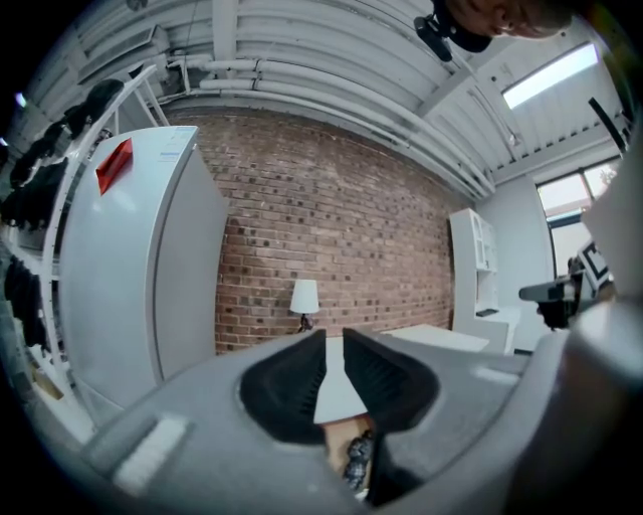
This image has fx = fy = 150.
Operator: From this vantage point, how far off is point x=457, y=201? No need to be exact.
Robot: Approx. 171 cm.
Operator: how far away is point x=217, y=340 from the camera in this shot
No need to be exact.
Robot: Approx. 71 cm.
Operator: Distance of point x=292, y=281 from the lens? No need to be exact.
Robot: Approx. 91 cm.
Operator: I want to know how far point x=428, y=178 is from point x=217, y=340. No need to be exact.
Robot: Approx. 248 cm.
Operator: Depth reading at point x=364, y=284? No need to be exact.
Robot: Approx. 106 cm.
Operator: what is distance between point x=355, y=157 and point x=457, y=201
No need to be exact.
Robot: Approx. 169 cm.
